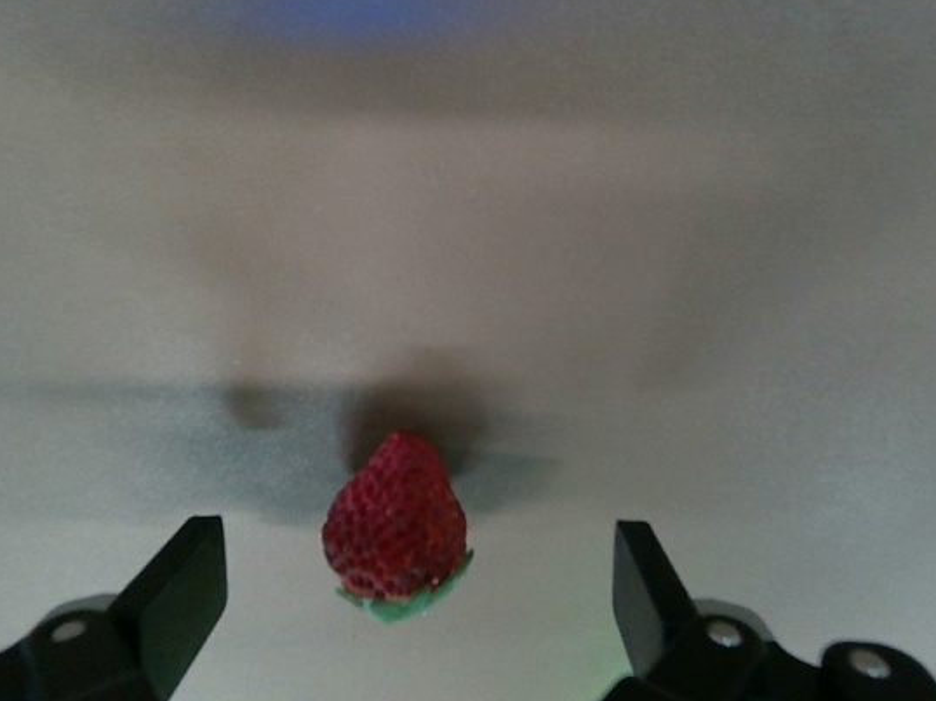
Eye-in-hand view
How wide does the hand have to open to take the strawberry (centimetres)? Around 2.9 centimetres
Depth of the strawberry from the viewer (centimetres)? Around 13.2 centimetres
